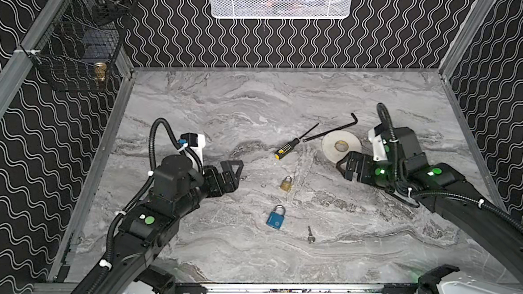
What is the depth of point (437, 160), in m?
0.992
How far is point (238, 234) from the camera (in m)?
0.859
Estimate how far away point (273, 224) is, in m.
0.862
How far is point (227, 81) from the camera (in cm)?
118.9
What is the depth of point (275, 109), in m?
1.113
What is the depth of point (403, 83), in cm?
119.0
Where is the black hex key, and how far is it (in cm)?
(352, 115), 109.7 cm
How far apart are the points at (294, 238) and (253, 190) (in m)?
0.171
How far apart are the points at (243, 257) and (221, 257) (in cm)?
5.4
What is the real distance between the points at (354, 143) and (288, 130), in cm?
20.6
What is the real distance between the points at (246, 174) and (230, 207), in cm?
10.6
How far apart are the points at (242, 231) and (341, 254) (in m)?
0.256
